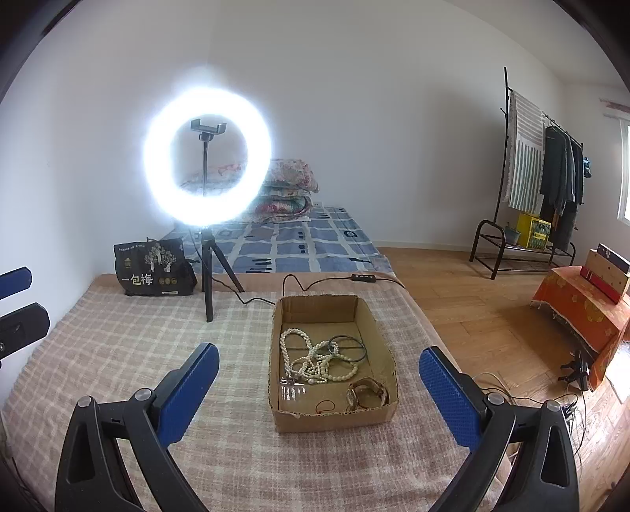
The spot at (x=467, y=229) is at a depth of 1.87 m.
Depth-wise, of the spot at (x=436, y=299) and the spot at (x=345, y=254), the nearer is the spot at (x=345, y=254).
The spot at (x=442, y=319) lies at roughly 1.07 m from the camera.
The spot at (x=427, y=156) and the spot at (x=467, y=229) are 0.77 m apart.
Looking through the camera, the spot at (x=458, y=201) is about 1.75 m away.
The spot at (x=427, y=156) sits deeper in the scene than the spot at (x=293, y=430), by 1.30 m.
